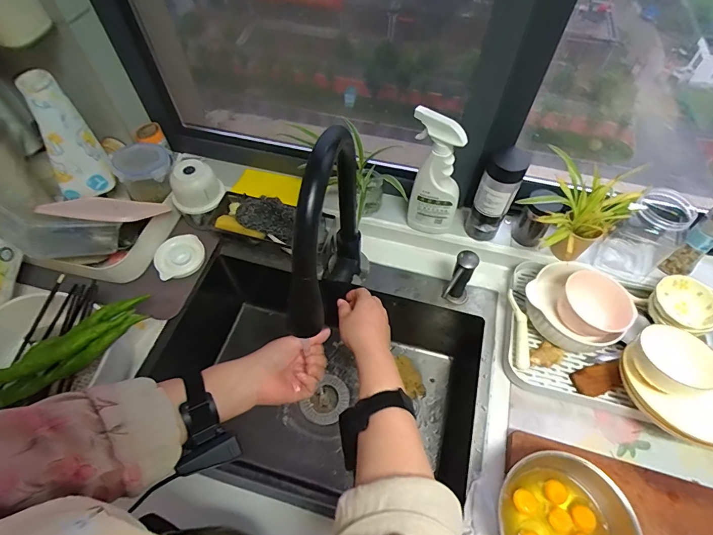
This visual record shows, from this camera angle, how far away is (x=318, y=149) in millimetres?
423

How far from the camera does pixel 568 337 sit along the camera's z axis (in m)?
0.641

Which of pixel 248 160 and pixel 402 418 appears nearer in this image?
pixel 402 418

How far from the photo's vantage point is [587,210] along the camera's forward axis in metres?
0.672

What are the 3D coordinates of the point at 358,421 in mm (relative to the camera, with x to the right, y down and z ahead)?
(2, 168, 425)

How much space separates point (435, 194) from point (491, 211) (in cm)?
10.7

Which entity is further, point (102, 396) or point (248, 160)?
point (248, 160)

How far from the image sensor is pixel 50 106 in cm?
61.9

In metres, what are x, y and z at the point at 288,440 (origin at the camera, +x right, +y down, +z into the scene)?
(-0.138, 0.353, 0.799)

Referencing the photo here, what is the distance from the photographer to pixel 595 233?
702mm

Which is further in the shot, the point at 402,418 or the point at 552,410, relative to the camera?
the point at 552,410

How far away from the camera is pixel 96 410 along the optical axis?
371mm

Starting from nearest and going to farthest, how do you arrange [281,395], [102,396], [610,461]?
[102,396] → [281,395] → [610,461]

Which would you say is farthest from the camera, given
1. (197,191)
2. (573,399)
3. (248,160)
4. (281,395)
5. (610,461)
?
(248,160)

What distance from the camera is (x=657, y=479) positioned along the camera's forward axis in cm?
57.1

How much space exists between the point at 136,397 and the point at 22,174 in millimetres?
525

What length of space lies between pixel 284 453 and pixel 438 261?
49.5cm

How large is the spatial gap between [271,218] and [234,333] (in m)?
0.315

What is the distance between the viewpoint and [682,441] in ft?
2.019

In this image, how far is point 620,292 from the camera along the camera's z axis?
27.23 inches

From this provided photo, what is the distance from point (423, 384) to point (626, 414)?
376 millimetres

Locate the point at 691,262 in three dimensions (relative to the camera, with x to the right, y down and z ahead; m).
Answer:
(0.608, -0.009, 0.712)

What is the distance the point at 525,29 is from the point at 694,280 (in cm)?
53.0
